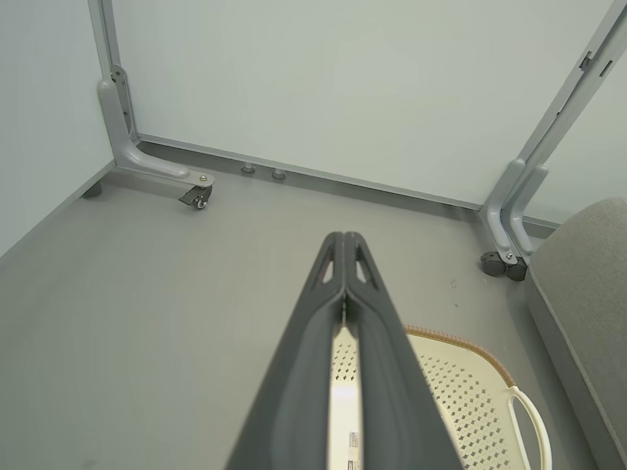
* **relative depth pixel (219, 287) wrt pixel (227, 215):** -0.145 meters
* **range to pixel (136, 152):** 0.721 meters
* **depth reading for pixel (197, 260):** 0.677 meters
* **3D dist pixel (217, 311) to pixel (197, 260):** 0.129 meters
